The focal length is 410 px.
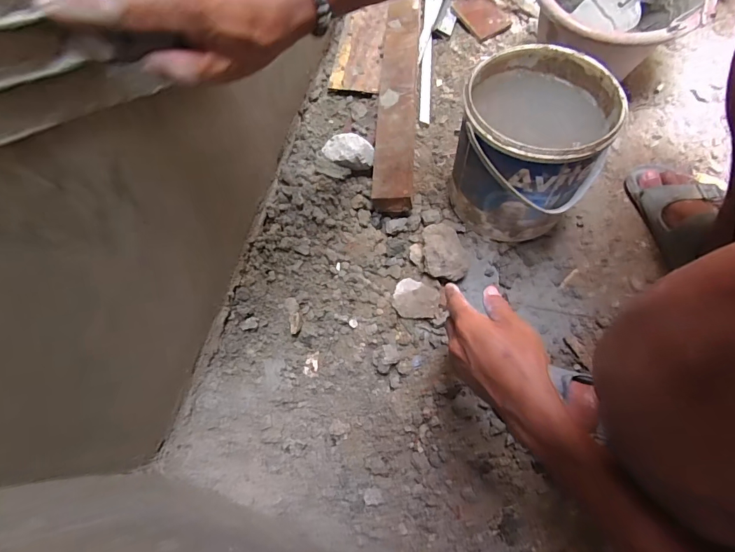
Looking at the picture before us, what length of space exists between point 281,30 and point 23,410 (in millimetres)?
329

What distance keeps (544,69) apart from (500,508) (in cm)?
55.3

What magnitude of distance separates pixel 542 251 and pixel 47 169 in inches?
23.07

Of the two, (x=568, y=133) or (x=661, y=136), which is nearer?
(x=568, y=133)

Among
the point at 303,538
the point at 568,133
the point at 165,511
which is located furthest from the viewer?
the point at 568,133

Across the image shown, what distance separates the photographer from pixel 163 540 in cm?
30.6

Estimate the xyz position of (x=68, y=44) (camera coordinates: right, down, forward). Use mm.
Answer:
(-187, -145, 255)

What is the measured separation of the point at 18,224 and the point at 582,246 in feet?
2.101

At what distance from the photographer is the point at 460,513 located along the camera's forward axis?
483 millimetres

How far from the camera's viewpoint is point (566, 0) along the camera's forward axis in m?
0.700

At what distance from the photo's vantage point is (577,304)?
0.575 metres

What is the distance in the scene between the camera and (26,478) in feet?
0.987

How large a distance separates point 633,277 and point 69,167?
66.3cm

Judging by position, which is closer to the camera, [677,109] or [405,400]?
[405,400]

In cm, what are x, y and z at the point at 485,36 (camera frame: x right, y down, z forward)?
(22.0, -44.7, 76.1)

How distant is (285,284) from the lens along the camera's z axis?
1.950 feet

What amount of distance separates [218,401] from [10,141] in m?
0.377

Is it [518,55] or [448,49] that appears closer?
[518,55]

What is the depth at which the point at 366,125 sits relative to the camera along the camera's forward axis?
693 mm

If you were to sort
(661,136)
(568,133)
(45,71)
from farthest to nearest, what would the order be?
(661,136)
(568,133)
(45,71)

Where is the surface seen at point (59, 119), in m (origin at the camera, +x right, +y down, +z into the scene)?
(-0.200, -0.102, 0.266)

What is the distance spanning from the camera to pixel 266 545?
0.387 metres

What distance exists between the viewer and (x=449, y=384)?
20.45 inches
